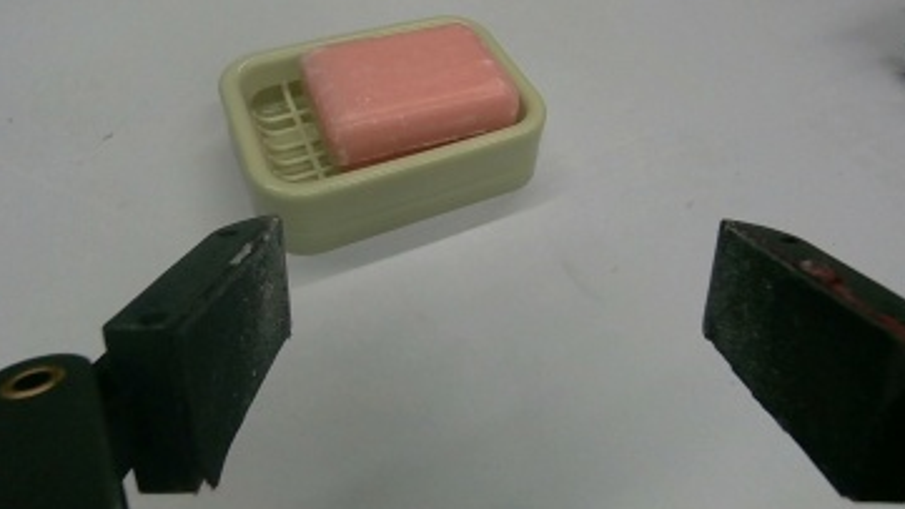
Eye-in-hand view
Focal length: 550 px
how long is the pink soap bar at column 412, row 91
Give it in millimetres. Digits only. 73
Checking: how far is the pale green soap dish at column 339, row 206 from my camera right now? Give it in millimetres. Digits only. 198
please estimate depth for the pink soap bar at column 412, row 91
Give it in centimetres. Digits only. 20.6
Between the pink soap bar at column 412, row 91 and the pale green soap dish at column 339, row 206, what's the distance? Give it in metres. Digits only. 0.051
